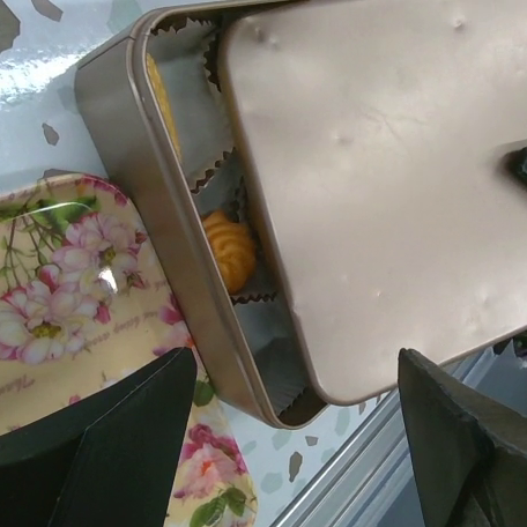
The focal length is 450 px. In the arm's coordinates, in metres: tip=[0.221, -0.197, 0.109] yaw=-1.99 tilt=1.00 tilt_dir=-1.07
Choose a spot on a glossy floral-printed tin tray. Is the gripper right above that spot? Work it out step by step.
Glossy floral-printed tin tray: pixel (56, 295)
Where the gripper would land: (196, 325)
Offset right in the picture ≈ -0.046 m
Offset up in the picture ≈ 0.014 m
Picture right, in the arm's axes = (cos(yaw), sin(yaw)) = (cos(-1.99), sin(-1.99)) = (-0.407, -0.913)
Picture up, in the arm's axes = (-sin(yaw), cos(yaw)) = (0.913, -0.407)
Move = offset right × picture right + offset up × picture up = -0.046 × (-0.407, -0.913) + 0.014 × (0.913, -0.407) = (0.032, 0.036) m
Goal = tip + move = (0.221, -0.197) + (0.032, 0.036) = (0.253, -0.161) m
Distance to move = √(0.032² + 0.036²) = 0.048 m
Lined up (within 0.02 m)? 0.048 ≥ 0.02, so no
